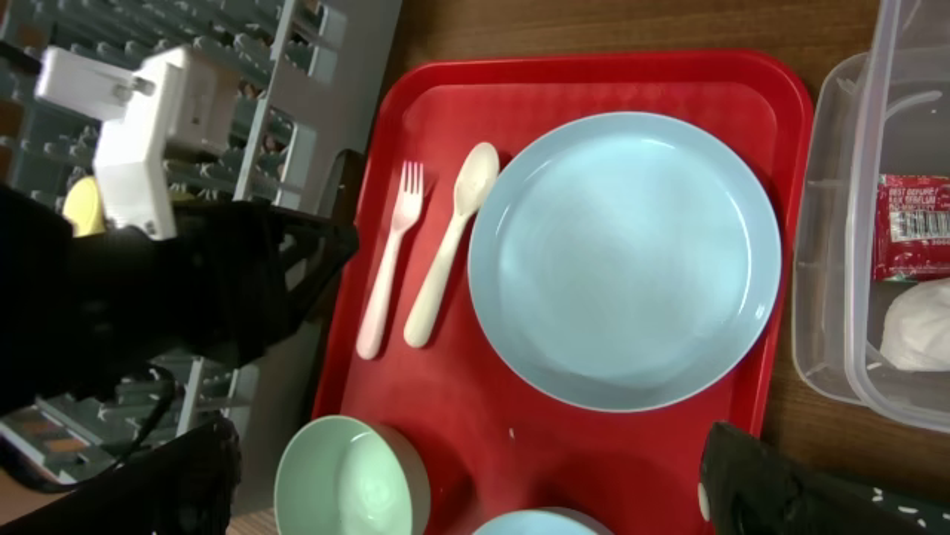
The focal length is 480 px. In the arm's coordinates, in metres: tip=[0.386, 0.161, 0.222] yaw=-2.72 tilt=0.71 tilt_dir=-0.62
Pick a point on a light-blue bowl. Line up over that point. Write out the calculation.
Light-blue bowl: at (625, 253)
Spot straight below the gripper: (617, 380)
Gap right in the image ≈ 0.008 m
Gap up in the image ≈ 0.077 m
Image right, in the arm's axes = (cos(yaw), sin(yaw)) = (cos(-2.72), sin(-2.72)) = (-0.912, -0.409)
Image up, in the arm's axes = (-sin(yaw), cos(yaw)) = (0.409, -0.912)
Move = gap right * image right + gap up * image up = 0.008 * (-0.912, -0.409) + 0.077 * (0.409, -0.912) = (0.024, -0.073) m
New position = tip + move = (0.386, 0.161) + (0.024, -0.073) = (0.410, 0.088) m
Length of the move = sqrt(0.024^2 + (-0.073)^2) = 0.077 m
Lined up to begin with (within 0.02 m)? 0.077 >= 0.02, so no
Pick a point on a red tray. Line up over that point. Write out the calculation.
Red tray: at (520, 452)
Spot straight below the gripper: (617, 380)
Gap right in the image ≈ -0.066 m
Gap up in the image ≈ -0.049 m
Image right, in the arm's axes = (cos(yaw), sin(yaw)) = (cos(-2.72), sin(-2.72)) = (-0.912, -0.409)
Image up, in the arm's axes = (-sin(yaw), cos(yaw)) = (0.409, -0.912)
Move = gap right * image right + gap up * image up = -0.066 * (-0.912, -0.409) + (-0.049) * (0.409, -0.912) = (0.040, 0.072) m
New position = tip + move = (0.386, 0.161) + (0.040, 0.072) = (0.426, 0.233) m
Length of the move = sqrt(0.040^2 + 0.072^2) = 0.082 m
Lined up to begin with (within 0.02 m)? 0.082 >= 0.02, so no
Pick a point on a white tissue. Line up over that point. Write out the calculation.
White tissue: at (915, 344)
Spot straight below the gripper: (617, 380)
Gap right in the image ≈ 0.137 m
Gap up in the image ≈ 0.021 m
Image right, in the arm's axes = (cos(yaw), sin(yaw)) = (cos(-2.72), sin(-2.72)) = (-0.912, -0.409)
Image up, in the arm's axes = (-sin(yaw), cos(yaw)) = (0.409, -0.912)
Move = gap right * image right + gap up * image up = 0.137 * (-0.912, -0.409) + 0.021 * (0.409, -0.912) = (-0.116, -0.075) m
New position = tip + move = (0.386, 0.161) + (-0.116, -0.075) = (0.270, 0.086) m
Length of the move = sqrt((-0.116)^2 + (-0.075)^2) = 0.138 m
Lined up to begin with (within 0.02 m)? 0.138 >= 0.02, so no
